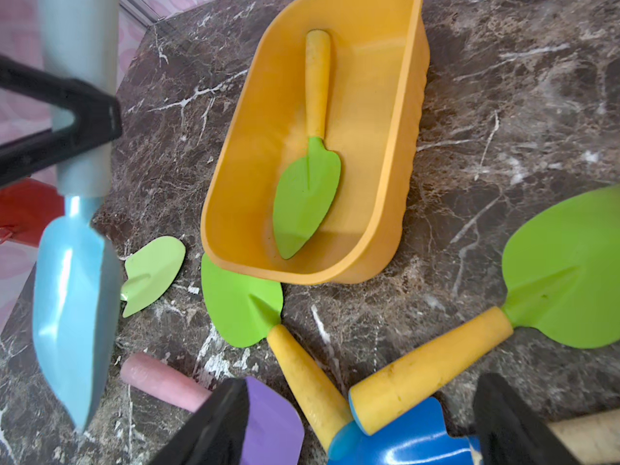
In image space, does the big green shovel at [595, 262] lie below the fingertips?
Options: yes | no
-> no
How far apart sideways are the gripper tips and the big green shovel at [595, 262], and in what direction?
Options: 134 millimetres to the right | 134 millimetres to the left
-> 134 millimetres to the right
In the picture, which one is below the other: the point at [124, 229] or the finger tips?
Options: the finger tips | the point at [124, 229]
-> the finger tips
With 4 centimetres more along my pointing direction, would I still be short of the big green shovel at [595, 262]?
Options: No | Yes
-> Yes
